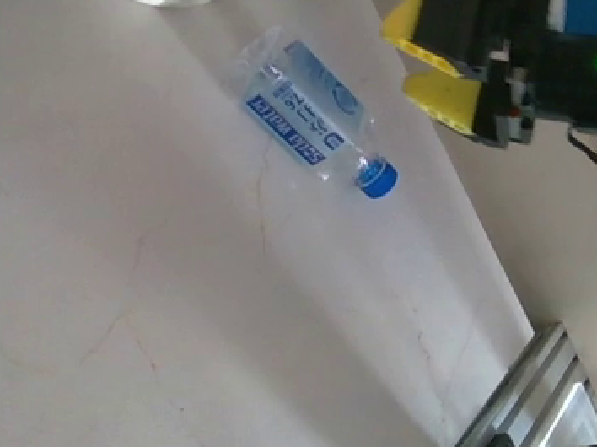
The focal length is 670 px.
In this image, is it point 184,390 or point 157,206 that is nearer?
point 184,390

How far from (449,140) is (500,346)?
0.836 ft

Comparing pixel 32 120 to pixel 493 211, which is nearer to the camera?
pixel 32 120

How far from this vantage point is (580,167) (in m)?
0.719

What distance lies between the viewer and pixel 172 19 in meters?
0.487

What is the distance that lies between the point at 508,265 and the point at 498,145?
0.368 metres

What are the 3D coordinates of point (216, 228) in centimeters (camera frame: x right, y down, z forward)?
(-5.6, 0.3, 45.6)

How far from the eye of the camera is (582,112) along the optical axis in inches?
15.53

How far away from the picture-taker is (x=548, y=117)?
0.408 metres

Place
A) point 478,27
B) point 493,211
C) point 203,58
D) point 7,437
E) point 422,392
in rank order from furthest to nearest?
point 493,211, point 422,392, point 203,58, point 478,27, point 7,437

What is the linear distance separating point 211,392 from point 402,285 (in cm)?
23.0

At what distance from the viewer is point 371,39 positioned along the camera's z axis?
0.681m

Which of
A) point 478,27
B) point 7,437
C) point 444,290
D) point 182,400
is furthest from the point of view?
point 444,290

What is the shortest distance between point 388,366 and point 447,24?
0.279m

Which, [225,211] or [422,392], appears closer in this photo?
[225,211]

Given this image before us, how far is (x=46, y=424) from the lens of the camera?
13.24 inches

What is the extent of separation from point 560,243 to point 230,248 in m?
0.455

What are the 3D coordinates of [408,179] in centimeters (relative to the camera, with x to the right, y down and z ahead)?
(10.7, -4.3, 64.7)

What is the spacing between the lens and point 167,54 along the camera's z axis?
0.473 metres

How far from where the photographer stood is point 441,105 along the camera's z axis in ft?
1.622

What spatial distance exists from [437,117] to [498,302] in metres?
0.272

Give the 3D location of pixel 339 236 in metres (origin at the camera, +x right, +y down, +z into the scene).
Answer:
(0.033, 0.010, 0.546)

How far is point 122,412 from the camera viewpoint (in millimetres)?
368
